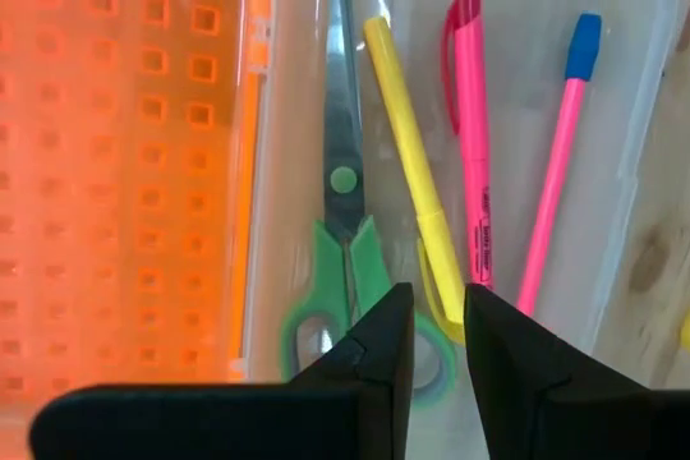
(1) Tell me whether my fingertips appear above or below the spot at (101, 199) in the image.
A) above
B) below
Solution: B)
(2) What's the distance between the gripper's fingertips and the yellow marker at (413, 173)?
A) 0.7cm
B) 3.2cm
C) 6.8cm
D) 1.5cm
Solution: C)
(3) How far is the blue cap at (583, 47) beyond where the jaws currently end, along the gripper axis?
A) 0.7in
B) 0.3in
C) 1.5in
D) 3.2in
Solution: D)
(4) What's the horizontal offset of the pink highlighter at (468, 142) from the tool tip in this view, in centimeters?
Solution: right 1.4cm
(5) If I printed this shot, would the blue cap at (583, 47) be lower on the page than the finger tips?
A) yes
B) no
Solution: B)
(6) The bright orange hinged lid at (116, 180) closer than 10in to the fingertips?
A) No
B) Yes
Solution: B)
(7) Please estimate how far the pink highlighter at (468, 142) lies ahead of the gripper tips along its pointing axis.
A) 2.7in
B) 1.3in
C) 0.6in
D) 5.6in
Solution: A)
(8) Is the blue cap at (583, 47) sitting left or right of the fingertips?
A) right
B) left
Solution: A)
